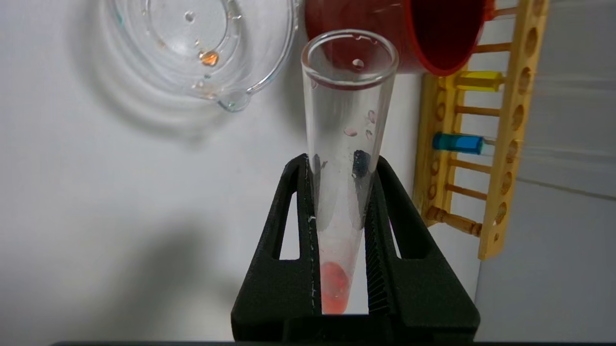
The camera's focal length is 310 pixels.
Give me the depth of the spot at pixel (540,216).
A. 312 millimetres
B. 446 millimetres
B. 446 millimetres
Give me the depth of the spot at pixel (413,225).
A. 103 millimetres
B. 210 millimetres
A. 103 millimetres
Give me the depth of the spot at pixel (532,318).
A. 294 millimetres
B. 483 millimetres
B. 483 millimetres
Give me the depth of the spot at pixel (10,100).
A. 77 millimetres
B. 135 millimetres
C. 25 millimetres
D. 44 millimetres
B. 135 millimetres
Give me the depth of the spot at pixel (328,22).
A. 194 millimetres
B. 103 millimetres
A. 194 millimetres
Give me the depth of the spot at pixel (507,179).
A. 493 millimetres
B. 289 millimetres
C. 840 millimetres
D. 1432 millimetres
B. 289 millimetres
